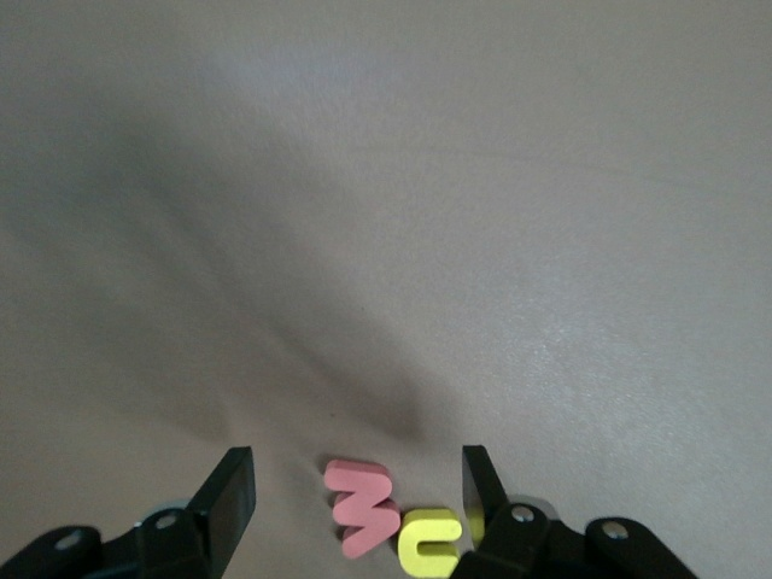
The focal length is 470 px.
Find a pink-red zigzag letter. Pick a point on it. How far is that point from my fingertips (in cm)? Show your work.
Where the fingertips would meet: at (357, 461), depth ≈ 16.4 cm
Pink-red zigzag letter: at (363, 509), depth ≈ 17.5 cm
Forward = object depth - fingertip depth = 17.5 - 16.4 = 1.1 cm
Right of the fingertips ≈ 0.1 cm
Down from the fingertips ≈ 2.2 cm
Distance = √(forward² + right² + down²) = √(1.1² + 0.1² + 2.2²) = 2.5 cm
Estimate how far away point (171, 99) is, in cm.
17.5
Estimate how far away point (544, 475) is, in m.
0.18
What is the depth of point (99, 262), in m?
0.18
